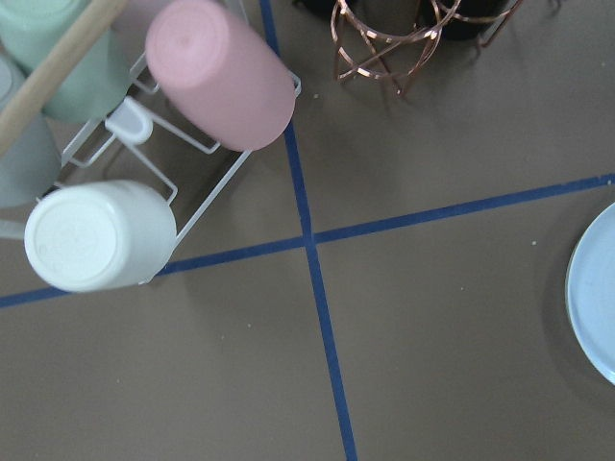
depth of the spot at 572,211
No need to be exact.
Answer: 16 in
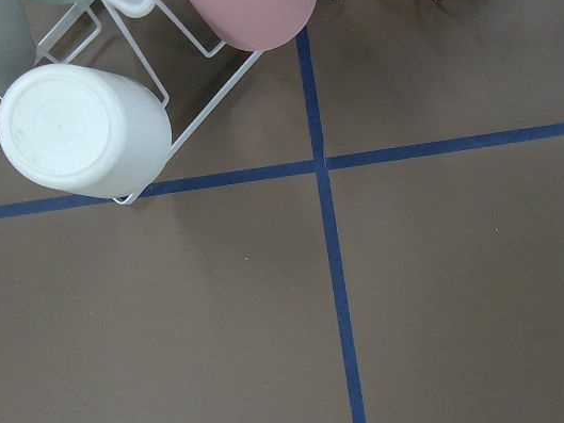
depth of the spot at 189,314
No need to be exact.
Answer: 15 in
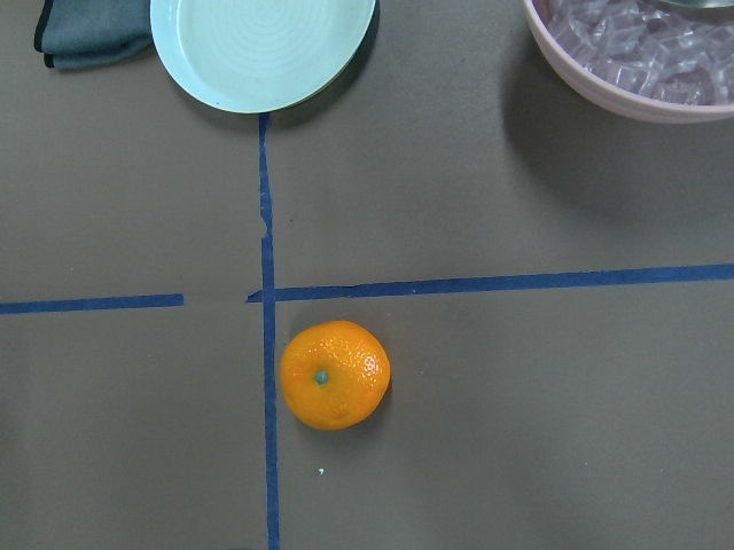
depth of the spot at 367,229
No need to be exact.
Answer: 16 in
